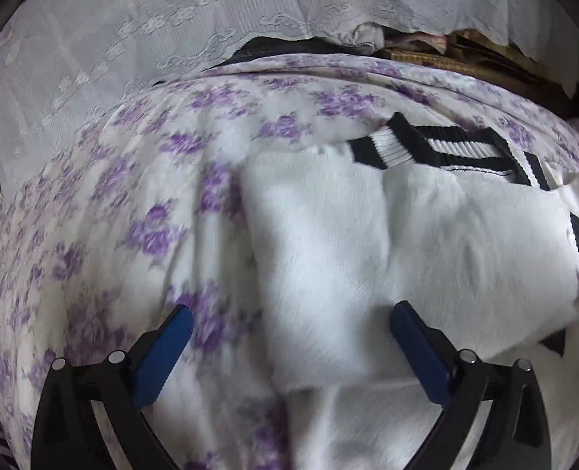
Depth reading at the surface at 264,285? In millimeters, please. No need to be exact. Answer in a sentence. The camera is separated from the surface at 264,285 by 112 mm.
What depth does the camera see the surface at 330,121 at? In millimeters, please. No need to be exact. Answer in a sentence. The distance from the camera to the surface at 330,121 comes out to 213 mm.
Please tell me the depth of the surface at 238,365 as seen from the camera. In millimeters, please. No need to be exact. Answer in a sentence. The distance from the camera to the surface at 238,365 comes out to 99 mm.
